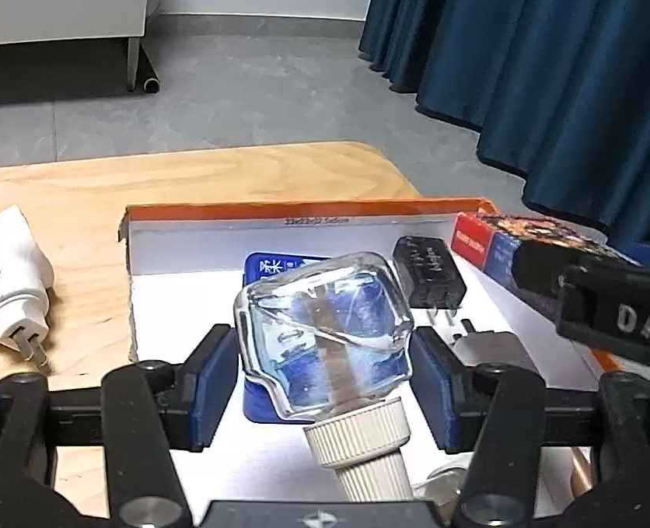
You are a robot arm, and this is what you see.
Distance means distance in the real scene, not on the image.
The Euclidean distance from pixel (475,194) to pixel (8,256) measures 1.14 meters.
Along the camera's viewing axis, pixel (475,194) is 1.27 meters out.
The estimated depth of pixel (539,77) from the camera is 1.22 meters.
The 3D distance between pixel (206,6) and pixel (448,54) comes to 0.75 meters.
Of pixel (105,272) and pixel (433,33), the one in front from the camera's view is pixel (105,272).
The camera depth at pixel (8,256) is 0.25 meters.
